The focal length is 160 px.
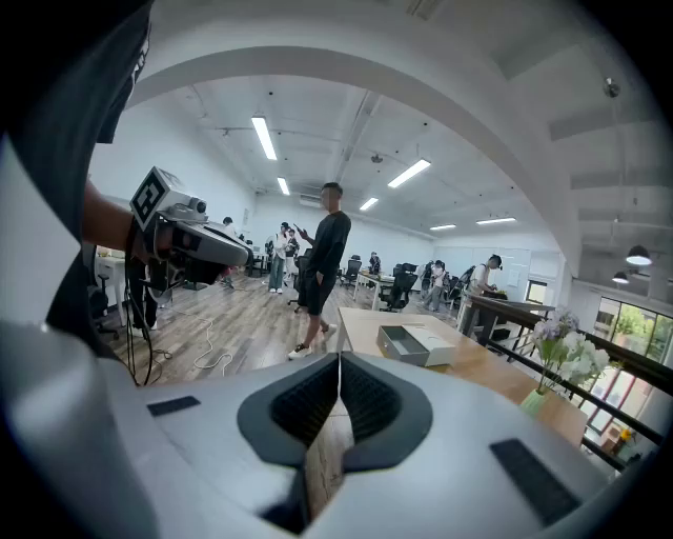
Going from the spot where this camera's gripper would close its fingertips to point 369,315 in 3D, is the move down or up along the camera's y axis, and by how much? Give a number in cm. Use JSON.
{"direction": "down", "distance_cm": 22.2}

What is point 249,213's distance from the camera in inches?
206.24

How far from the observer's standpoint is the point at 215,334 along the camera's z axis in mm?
1556

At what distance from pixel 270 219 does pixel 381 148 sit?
14.817ft

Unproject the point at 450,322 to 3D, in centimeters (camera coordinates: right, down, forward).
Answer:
(289.8, 124.5, 349.1)

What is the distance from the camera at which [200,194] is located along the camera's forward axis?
2642 millimetres

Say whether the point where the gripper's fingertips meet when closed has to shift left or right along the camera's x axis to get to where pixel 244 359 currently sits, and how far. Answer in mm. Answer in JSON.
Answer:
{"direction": "left", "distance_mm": 910}

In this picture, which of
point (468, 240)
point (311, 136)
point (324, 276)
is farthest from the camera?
point (468, 240)

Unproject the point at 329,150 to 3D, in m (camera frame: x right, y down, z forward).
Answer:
(-0.188, -2.891, 3.147)

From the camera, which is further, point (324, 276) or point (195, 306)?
point (195, 306)

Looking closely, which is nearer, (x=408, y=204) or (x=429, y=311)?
(x=429, y=311)

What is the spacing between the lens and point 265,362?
136.9cm

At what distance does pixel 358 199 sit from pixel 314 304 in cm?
537.3

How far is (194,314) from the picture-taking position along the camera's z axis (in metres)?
1.807

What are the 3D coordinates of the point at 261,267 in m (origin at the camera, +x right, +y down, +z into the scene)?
(-2.569, -0.210, 5.035)

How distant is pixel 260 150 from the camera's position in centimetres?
314.0

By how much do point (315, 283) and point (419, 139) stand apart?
11.350 ft

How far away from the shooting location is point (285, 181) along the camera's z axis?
3.860 metres

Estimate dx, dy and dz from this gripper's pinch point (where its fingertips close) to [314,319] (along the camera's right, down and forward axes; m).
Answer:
(-0.221, 0.401, 1.439)

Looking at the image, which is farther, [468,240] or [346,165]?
[468,240]

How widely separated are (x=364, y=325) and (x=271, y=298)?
2847mm

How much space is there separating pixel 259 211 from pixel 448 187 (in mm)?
6548

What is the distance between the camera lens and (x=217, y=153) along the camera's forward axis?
2.718m

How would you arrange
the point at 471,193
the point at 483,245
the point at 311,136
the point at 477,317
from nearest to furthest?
1. the point at 477,317
2. the point at 311,136
3. the point at 471,193
4. the point at 483,245

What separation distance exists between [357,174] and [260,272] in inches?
170.95

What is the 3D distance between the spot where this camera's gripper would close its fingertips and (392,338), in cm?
72.3

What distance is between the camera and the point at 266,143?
2179 millimetres
